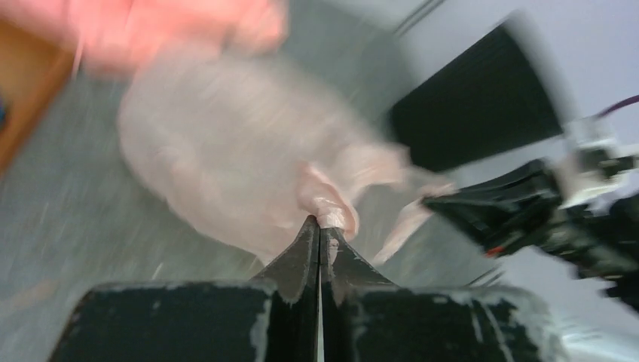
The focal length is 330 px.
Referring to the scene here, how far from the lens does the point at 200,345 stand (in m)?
0.030

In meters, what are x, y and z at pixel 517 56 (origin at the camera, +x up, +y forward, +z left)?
(0.190, 0.492, -0.293)

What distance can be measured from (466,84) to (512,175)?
0.921 feet

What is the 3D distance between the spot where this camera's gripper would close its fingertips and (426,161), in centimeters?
56.9

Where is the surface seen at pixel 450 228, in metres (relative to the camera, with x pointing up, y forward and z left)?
(-0.095, 0.670, -0.258)

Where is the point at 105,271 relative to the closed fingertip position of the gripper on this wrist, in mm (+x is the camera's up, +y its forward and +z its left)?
(-59, 131, 189)

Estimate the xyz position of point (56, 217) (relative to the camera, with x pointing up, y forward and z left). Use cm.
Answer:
(-3.0, 27.0, 22.5)

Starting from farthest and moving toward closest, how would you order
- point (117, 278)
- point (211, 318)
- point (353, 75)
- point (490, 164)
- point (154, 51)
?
point (490, 164) > point (353, 75) > point (154, 51) > point (117, 278) > point (211, 318)

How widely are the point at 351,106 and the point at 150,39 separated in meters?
0.329

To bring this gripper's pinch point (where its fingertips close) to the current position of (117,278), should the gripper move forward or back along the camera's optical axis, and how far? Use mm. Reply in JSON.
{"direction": "forward", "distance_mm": 135}

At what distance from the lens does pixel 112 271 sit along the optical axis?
0.930ft

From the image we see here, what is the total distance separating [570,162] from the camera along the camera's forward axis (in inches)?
11.75

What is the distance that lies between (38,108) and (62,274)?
0.137 metres

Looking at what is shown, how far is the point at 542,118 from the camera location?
504mm

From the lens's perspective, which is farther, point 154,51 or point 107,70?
point 154,51

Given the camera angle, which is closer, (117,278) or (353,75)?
(117,278)

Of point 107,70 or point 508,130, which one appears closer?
point 107,70

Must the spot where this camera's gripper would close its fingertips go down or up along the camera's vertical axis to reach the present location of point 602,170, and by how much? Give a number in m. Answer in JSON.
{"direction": "up", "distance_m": 0.028}

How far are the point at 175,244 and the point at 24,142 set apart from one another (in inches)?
5.94

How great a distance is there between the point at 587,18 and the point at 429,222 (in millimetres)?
539

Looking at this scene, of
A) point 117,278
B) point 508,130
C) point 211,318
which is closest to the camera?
point 211,318

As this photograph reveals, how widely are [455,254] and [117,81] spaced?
2.053ft

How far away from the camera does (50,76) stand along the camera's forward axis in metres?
0.258

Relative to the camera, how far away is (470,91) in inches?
21.88

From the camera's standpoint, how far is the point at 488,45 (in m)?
0.542

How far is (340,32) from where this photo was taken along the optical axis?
2.086 feet

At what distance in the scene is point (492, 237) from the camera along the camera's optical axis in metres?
0.351
